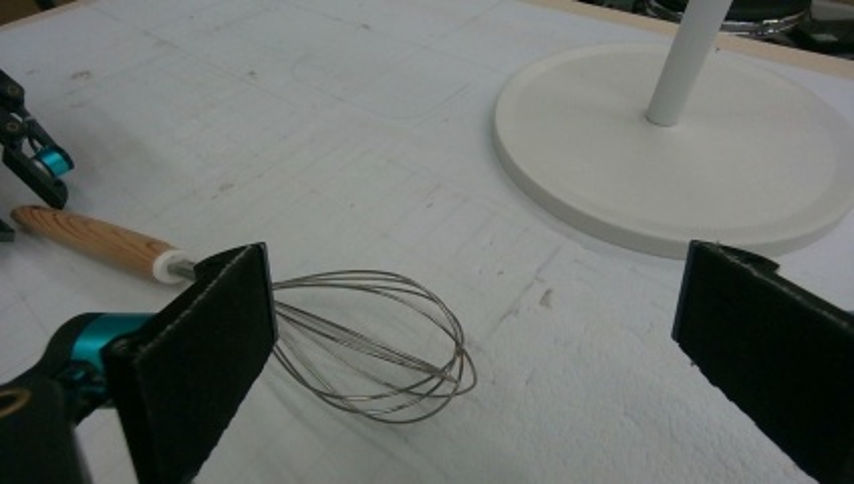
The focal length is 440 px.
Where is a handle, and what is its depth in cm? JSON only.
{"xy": [113, 245], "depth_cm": 21.8}
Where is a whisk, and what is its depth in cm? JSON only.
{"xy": [387, 384], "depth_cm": 17.6}
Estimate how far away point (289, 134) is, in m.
0.30
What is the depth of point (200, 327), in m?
0.07
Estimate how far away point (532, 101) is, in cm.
29.2
